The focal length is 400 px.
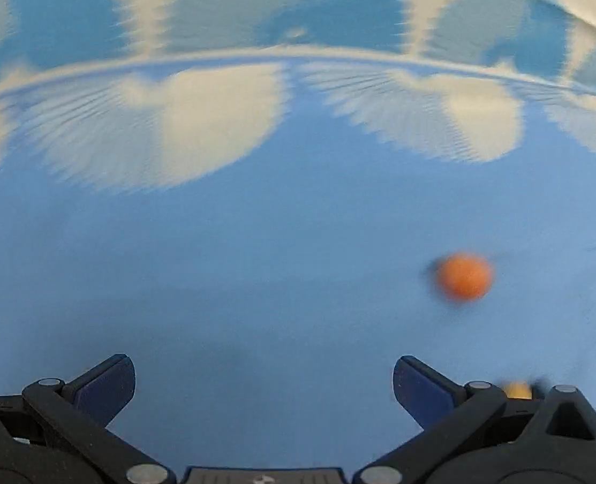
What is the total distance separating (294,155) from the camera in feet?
1.145

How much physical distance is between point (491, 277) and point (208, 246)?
0.750 feet

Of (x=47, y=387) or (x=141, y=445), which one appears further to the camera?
(x=141, y=445)

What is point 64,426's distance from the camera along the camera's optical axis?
66 millimetres

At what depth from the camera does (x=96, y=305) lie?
26.0cm

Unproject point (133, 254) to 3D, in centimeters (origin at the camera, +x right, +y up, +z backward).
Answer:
(-12.5, -0.8, -28.5)

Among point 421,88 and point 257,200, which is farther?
point 421,88

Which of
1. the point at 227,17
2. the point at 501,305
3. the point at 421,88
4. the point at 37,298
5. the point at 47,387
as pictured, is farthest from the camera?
the point at 421,88

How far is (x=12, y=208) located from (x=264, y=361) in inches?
10.50

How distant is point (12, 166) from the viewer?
319 mm

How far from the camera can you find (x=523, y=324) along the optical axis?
281 millimetres

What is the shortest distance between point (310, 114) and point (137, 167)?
6.75 inches

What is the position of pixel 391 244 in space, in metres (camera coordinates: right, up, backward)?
(0.074, -0.001, -0.309)

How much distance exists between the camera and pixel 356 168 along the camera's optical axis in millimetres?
348

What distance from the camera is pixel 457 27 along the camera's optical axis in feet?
1.353

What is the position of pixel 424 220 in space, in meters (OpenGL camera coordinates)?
(0.107, 0.019, -0.324)

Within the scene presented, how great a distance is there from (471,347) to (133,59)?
1.344ft

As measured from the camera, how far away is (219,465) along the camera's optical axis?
21.3cm

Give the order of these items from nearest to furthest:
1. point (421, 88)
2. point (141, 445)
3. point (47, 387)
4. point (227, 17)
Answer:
point (47, 387) < point (141, 445) < point (227, 17) < point (421, 88)

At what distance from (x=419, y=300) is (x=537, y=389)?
0.401ft

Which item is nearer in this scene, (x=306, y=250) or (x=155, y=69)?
(x=306, y=250)

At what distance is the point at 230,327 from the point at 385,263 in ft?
0.410

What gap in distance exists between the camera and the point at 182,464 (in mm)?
210
